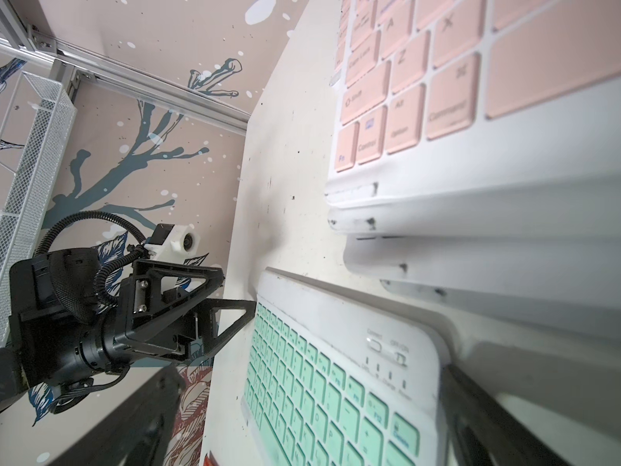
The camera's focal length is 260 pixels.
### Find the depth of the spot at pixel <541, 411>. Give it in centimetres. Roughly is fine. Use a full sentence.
The spot at pixel <541, 411> has a depth from the camera of 7 centimetres.

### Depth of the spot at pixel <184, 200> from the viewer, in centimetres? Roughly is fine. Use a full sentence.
The distance between the lens and the spot at pixel <184, 200> is 60 centimetres.

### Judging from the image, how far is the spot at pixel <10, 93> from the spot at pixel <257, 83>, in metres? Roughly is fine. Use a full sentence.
Measured point to point, the spot at pixel <10, 93> and the spot at pixel <257, 83> are 0.46 metres apart.

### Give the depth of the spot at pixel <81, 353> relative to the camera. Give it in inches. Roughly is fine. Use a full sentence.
From the viewpoint of this photo, the spot at pixel <81, 353> is 10 inches away.

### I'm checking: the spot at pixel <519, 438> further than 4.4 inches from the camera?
no

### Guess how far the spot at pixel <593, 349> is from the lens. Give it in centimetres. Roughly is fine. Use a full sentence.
The distance from the camera to the spot at pixel <593, 349> is 7 centimetres.

